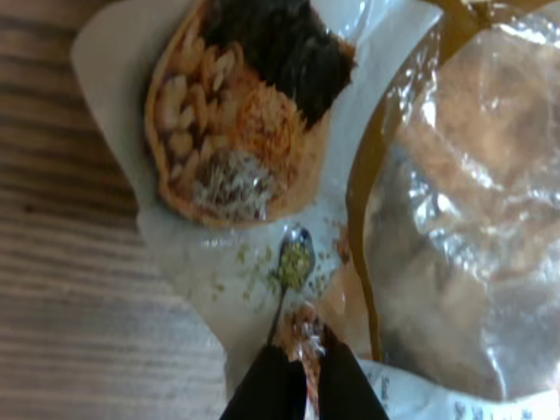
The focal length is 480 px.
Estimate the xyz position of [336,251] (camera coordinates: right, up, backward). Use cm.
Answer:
(1.2, -0.9, -10.0)

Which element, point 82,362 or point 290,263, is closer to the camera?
point 290,263

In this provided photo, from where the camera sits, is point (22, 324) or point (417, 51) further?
point (22, 324)

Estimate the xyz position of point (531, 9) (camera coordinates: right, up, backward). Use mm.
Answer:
(48, 39, -89)

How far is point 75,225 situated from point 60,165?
13 mm

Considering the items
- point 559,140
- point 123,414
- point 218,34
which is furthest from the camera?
point 123,414

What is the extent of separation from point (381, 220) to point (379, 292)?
1.7cm

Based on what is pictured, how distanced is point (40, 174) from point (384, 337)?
0.276 ft

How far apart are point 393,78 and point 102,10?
0.054 m

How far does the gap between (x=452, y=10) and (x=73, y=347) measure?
111 millimetres

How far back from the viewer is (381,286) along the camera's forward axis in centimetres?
10.8

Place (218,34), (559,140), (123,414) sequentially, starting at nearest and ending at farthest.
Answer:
(218,34) → (559,140) → (123,414)

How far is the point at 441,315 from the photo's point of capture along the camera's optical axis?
4.45 inches

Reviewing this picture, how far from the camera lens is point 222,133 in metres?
0.084

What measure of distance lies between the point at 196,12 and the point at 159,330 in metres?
0.072

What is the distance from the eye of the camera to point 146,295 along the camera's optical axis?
4.32 inches

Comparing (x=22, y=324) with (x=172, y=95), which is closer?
(x=172, y=95)

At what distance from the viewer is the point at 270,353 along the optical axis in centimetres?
8.6

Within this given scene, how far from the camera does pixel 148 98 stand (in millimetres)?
83

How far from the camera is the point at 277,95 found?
0.273 ft

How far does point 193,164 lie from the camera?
0.086 meters

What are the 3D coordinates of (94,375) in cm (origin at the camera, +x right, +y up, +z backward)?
(-4.6, -4.1, -11.7)

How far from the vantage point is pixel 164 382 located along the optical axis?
0.120 meters
